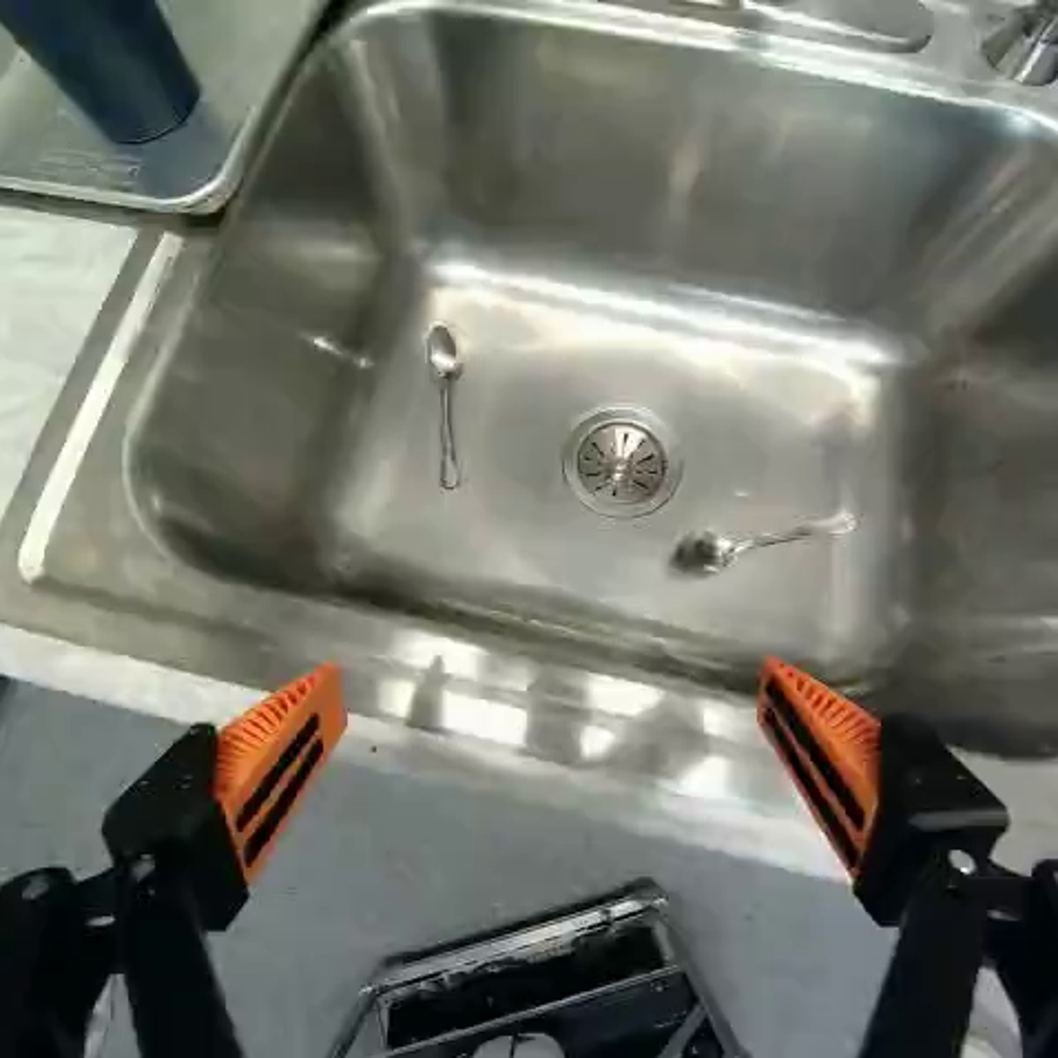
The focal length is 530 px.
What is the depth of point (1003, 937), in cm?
10.2
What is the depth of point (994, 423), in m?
0.401
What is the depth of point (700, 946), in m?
1.000
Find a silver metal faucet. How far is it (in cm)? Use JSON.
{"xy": [1030, 45], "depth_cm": 31.8}
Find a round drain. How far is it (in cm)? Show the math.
Position in the image: (623, 465)
Edges: (594, 412), (644, 511)
Size in the image = √((644 − 594)² + (511 − 412)²) = 111 px
Real size ≈ 10.8 cm
Depth = focal length × real size / size in the image = 530 × 10.8 / 111 = 51.6 cm
